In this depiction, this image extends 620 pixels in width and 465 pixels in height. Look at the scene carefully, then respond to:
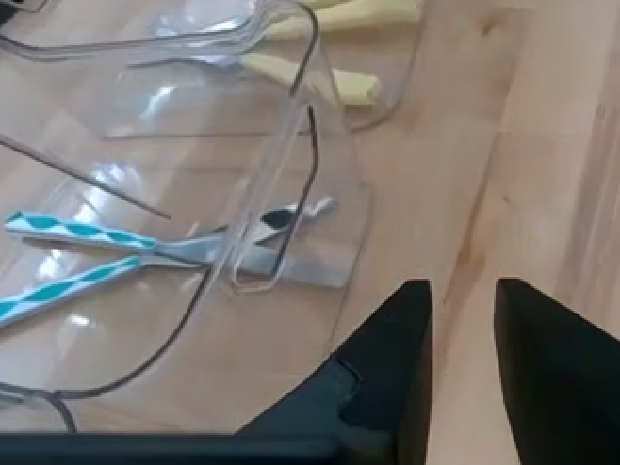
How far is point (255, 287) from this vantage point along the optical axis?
12.14 inches

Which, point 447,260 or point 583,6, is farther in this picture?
point 583,6

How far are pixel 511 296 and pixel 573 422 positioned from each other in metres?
0.030

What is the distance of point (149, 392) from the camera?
0.297 metres

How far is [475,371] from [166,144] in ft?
0.826

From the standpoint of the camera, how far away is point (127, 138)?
42.2 cm

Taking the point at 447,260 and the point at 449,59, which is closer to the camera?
the point at 447,260

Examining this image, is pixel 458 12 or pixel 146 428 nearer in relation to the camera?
pixel 146 428

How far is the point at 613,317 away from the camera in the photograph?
0.229m

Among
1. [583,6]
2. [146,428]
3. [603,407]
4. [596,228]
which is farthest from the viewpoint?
[583,6]

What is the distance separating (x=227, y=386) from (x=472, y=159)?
0.160m

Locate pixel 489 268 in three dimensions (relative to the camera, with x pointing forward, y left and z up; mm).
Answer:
(264, -80, -16)

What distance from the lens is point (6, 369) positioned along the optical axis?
33.9 cm

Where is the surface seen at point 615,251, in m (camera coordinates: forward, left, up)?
(0.244, -0.130, -0.008)

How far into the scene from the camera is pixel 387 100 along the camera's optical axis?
0.349 m

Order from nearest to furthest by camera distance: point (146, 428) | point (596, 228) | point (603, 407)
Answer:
1. point (603, 407)
2. point (596, 228)
3. point (146, 428)

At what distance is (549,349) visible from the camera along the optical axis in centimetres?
7.4

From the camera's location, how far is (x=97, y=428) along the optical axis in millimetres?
299

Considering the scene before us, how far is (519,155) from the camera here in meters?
0.291

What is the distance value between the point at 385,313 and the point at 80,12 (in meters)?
0.550

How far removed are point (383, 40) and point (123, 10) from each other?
259mm

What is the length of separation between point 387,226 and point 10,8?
0.490 metres

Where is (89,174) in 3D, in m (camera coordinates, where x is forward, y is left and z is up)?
(0.414, 0.139, 0.038)
